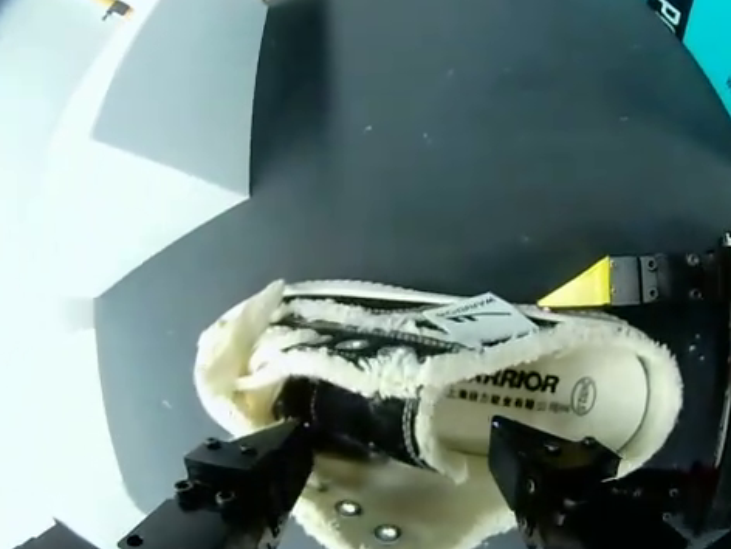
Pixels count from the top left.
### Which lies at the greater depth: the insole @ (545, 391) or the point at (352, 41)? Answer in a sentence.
Between the insole @ (545, 391) and the point at (352, 41), the object deeper in the scene is the point at (352, 41).

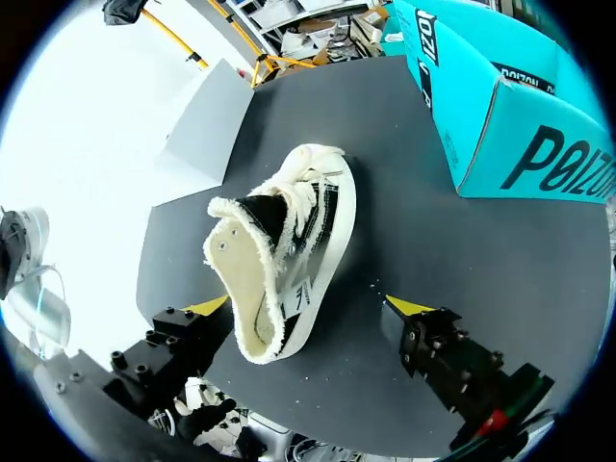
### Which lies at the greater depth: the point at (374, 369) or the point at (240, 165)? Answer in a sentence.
Between the point at (374, 369) and the point at (240, 165), the object deeper in the scene is the point at (240, 165).

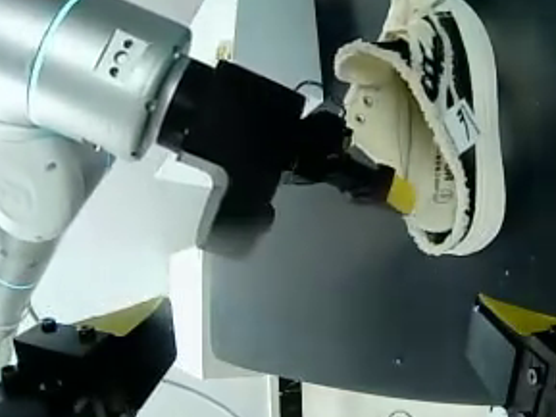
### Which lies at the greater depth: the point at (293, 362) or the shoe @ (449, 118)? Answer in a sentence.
Between the point at (293, 362) and the shoe @ (449, 118), the object deeper in the scene is the point at (293, 362).

